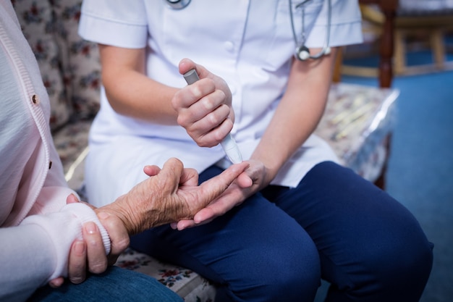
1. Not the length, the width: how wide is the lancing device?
16 mm
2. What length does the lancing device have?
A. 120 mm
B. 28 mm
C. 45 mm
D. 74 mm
A. 120 mm
